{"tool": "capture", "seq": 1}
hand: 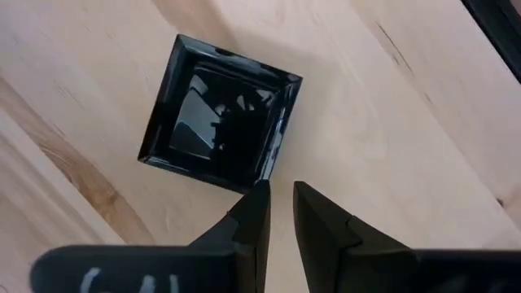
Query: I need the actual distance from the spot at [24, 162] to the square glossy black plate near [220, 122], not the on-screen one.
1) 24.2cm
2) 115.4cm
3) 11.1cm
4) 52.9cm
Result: 3
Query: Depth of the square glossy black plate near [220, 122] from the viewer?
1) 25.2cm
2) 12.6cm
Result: 2
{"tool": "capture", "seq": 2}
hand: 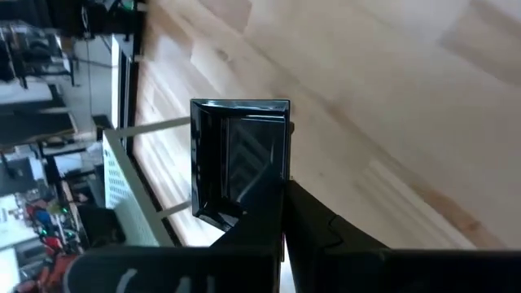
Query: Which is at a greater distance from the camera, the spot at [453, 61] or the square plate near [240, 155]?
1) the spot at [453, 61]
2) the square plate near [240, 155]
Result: 1
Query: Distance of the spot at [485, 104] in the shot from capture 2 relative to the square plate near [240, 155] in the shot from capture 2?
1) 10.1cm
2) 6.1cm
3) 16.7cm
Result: 3
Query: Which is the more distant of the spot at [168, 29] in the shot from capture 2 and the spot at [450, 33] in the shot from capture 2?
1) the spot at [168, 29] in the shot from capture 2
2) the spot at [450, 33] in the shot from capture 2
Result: 1
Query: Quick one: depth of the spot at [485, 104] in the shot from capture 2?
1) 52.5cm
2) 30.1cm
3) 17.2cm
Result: 3
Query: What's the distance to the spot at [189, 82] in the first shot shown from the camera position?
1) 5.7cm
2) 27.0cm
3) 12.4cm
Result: 3
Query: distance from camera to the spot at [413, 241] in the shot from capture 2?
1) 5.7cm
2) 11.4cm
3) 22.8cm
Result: 3
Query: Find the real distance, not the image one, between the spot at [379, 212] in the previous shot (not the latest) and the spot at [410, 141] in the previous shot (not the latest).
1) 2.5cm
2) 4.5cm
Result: 2
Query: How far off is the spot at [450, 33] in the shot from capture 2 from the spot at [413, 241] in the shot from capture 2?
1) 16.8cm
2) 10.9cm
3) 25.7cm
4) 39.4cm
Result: 1
